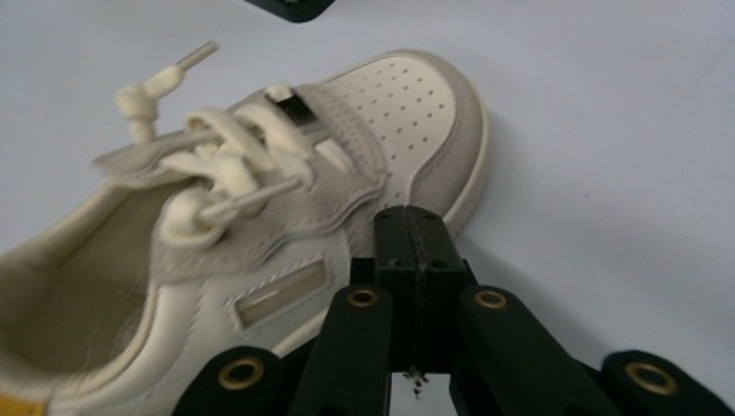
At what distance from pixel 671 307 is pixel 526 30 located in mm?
121

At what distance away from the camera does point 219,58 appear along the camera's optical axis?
200mm

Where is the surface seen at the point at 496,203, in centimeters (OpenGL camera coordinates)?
(4.7, 0.1, -13.6)

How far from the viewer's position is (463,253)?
5.16 inches

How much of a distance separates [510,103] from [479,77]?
19mm

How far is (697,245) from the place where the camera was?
11.5 centimetres

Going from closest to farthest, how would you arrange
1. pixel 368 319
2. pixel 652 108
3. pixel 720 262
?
pixel 368 319, pixel 720 262, pixel 652 108

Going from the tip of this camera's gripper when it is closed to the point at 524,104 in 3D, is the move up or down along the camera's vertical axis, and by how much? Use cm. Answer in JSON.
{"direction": "up", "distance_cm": 4.8}

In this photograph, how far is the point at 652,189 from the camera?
12.5 centimetres

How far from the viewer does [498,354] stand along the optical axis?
2.19 inches

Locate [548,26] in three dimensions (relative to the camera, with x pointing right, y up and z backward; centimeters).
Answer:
(7.8, 7.8, -16.1)

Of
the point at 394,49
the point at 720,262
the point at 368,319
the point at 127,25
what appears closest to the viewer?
the point at 368,319

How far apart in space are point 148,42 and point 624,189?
0.255 m

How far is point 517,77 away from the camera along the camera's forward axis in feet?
0.510

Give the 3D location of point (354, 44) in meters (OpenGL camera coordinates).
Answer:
(-0.006, 0.079, -0.182)

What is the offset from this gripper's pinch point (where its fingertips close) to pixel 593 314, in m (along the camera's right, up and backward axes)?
(0.060, -0.026, -0.001)

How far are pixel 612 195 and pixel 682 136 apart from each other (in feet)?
0.109

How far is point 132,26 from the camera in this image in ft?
0.767

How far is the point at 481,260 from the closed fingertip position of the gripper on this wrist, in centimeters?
3.6

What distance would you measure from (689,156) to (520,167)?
0.054 m

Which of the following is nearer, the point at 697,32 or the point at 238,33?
the point at 697,32

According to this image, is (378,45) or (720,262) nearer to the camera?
(720,262)

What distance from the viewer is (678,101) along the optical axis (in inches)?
5.36

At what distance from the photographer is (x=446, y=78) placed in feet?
0.439

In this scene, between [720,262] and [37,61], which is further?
[37,61]

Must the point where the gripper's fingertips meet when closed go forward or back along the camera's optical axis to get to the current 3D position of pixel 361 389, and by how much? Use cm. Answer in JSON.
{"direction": "back", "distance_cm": 6.3}

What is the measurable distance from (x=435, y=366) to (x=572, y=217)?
0.081 meters
